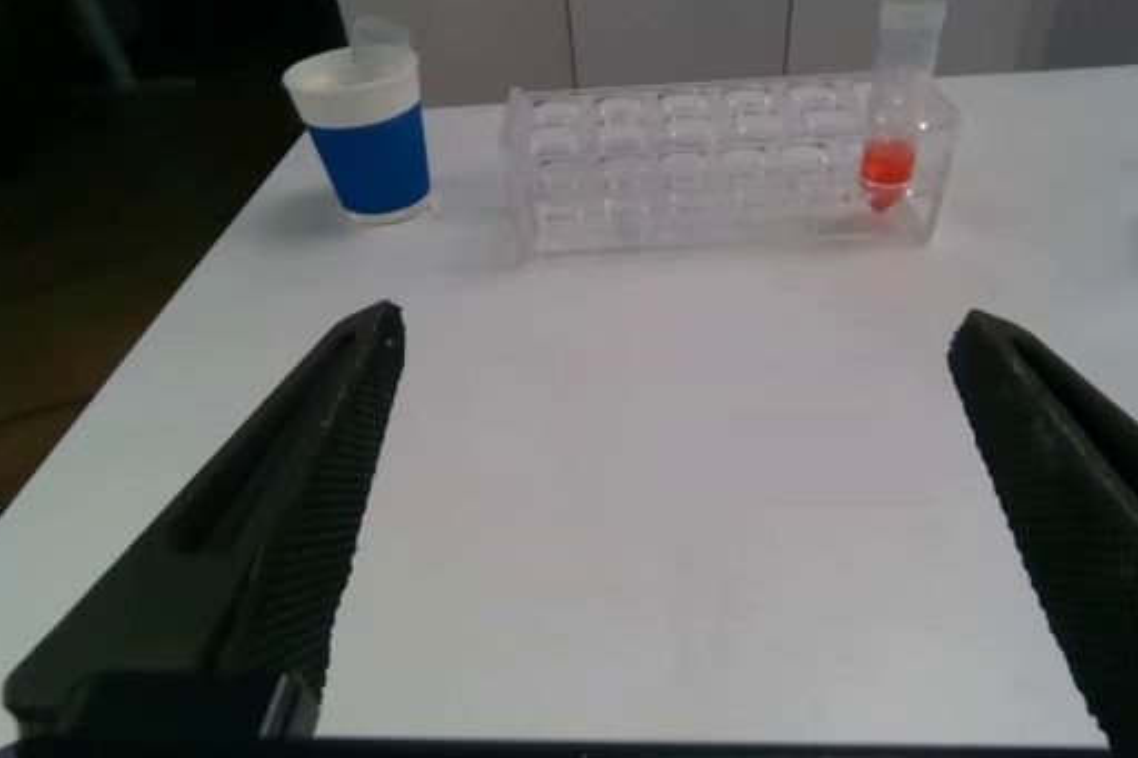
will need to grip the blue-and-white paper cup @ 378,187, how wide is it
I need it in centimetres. Approx. 6.2 centimetres
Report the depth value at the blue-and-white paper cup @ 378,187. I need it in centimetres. Approx. 44.3 centimetres
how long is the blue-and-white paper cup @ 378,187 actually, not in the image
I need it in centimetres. Approx. 10.8 centimetres
